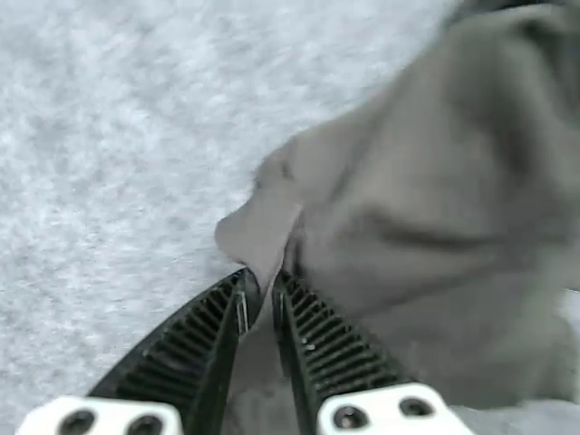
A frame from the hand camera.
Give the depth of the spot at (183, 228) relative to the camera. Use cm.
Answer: Roughly 19.7 cm
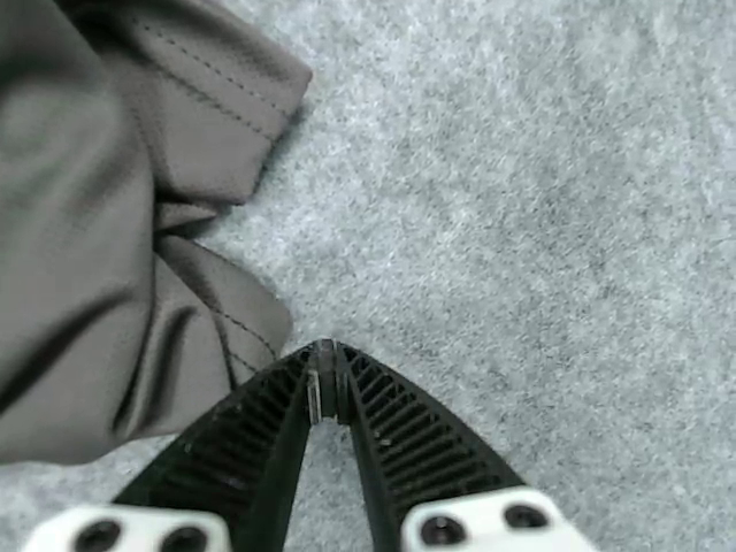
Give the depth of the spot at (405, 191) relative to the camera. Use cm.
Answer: Roughly 15.8 cm
